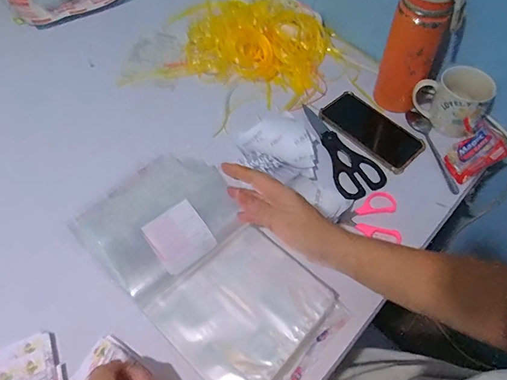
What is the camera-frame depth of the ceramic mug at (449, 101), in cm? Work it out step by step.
Opposite edges: (482, 70), (434, 129)
Actual size across the view ~ 12.1 cm
Size in the image = sqrt((482 - 434)**2 + (129 - 70)**2) = 76 px
Focal length ~ 390 px
Depth = focal length * actual size / size in the image = 390 * 12.1 / 76 = 62.1 cm
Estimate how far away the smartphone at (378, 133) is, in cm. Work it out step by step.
Opposite edges: (329, 103), (413, 160)
Actual size across the view ~ 16.5 cm
Size in the image = sqrt((413 - 329)**2 + (160 - 103)**2) = 102 px
Depth = focal length * actual size / size in the image = 390 * 16.5 / 102 = 63.1 cm
